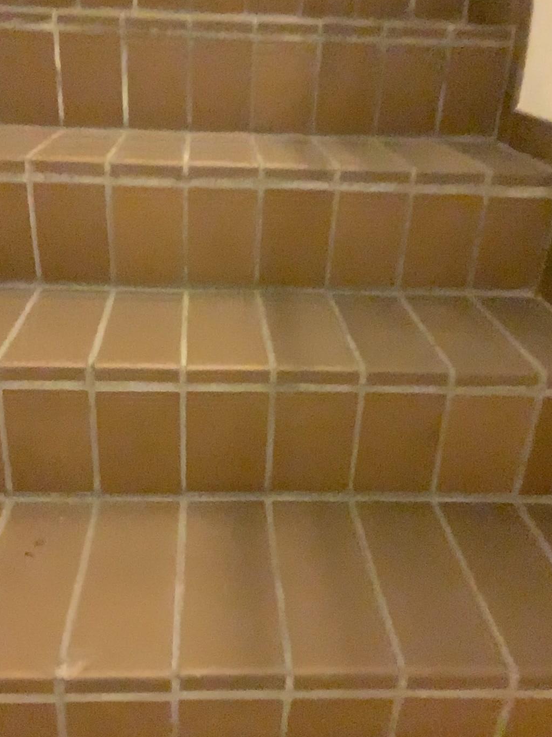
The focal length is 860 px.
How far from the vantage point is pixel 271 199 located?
1.17m

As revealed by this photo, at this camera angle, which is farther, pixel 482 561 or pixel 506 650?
pixel 482 561

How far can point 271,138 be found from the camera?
1.28m

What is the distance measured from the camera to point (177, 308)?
3.74 ft

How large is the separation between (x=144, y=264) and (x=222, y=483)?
343 mm

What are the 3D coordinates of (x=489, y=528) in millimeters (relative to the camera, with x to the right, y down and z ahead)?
(252, 188, 1027)

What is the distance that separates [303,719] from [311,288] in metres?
0.60

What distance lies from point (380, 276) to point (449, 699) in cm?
61

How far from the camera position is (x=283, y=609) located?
2.89ft

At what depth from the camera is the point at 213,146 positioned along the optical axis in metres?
1.20

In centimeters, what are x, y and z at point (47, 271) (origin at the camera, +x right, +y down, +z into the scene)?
(-32, -14, 120)

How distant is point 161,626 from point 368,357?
0.38m

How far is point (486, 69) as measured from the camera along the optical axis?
1.39m

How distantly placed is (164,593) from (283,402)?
25 centimetres

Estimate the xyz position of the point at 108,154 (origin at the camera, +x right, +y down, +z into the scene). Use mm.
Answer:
(-227, -290, 1144)

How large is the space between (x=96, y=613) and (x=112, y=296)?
46 centimetres

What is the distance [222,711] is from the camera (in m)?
0.83

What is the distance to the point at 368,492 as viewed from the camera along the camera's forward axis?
1.08 meters

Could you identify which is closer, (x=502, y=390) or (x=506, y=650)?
(x=506, y=650)

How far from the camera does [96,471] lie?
3.38 feet
